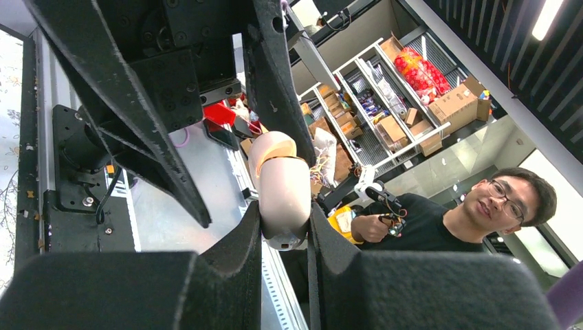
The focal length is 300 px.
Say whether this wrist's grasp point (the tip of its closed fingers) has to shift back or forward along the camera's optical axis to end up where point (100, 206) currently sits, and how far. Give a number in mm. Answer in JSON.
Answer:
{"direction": "forward", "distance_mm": 302}

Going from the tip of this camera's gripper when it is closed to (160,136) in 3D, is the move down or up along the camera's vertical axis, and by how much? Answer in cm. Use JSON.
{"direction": "up", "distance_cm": 3.3}

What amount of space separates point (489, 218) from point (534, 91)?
3.599m

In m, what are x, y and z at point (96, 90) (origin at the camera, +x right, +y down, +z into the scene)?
(-0.079, -0.031, 0.118)

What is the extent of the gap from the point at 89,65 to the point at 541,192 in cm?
116.7

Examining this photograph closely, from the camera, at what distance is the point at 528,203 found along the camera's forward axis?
902 millimetres

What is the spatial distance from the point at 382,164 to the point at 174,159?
396.1 cm

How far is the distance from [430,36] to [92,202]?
4862mm

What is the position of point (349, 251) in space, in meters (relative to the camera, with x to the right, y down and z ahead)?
(0.016, 0.023, 0.083)

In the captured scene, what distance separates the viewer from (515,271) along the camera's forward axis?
33mm

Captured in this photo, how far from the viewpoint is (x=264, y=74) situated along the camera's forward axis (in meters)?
0.166

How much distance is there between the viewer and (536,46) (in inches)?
124.09

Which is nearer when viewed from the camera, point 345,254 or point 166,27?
point 345,254

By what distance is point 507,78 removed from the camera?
3756 millimetres

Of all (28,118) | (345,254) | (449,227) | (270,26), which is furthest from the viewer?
(449,227)

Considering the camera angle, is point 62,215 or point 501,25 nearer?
point 62,215

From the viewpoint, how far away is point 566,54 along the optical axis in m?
2.917

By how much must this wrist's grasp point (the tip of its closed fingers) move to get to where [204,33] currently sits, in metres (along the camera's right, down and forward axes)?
(-0.048, -0.094, 0.016)

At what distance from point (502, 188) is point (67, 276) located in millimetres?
1139

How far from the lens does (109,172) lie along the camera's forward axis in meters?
0.523

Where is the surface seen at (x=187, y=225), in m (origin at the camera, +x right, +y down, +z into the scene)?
(-0.217, 0.117, 0.606)

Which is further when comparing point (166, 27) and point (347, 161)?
point (347, 161)

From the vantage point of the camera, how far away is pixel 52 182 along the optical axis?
419mm

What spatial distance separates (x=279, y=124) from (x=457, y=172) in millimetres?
5033

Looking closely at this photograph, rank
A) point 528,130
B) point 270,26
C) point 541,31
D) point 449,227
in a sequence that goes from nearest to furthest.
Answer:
point 270,26
point 449,227
point 541,31
point 528,130

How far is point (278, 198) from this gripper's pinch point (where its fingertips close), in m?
0.034

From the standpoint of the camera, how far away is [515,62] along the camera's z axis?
3526mm
